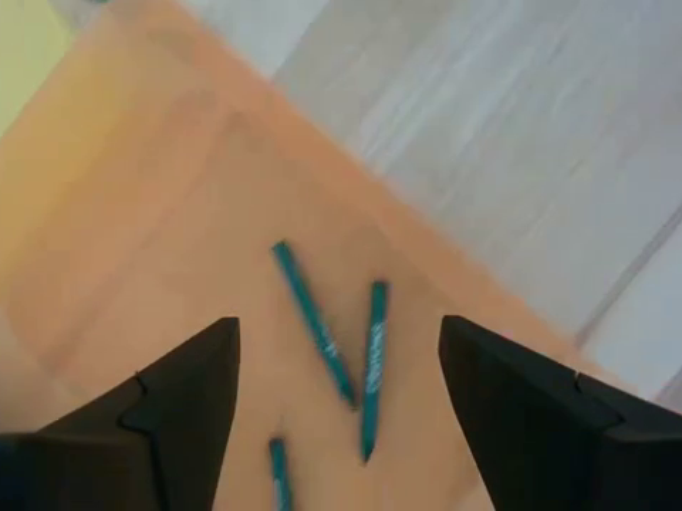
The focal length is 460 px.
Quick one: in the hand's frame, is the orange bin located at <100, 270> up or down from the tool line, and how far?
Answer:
0.029 m down
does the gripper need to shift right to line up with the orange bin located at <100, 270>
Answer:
no
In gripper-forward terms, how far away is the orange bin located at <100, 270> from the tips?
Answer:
roughly 0.119 m
